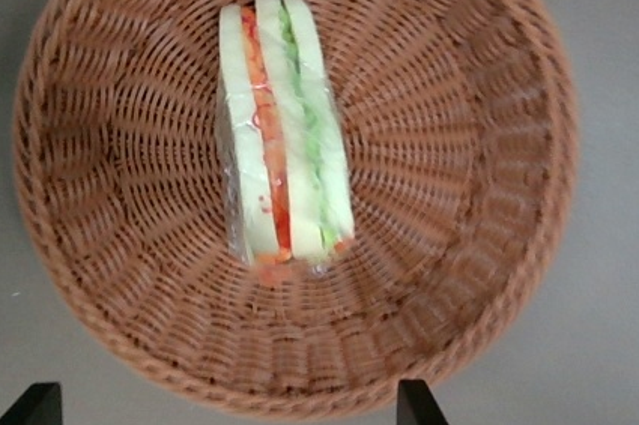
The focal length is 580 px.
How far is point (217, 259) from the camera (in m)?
0.351
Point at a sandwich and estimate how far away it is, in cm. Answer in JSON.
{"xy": [284, 135], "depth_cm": 25.9}
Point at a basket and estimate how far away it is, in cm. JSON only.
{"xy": [128, 286], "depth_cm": 33.5}
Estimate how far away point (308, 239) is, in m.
0.233
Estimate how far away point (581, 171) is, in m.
0.360
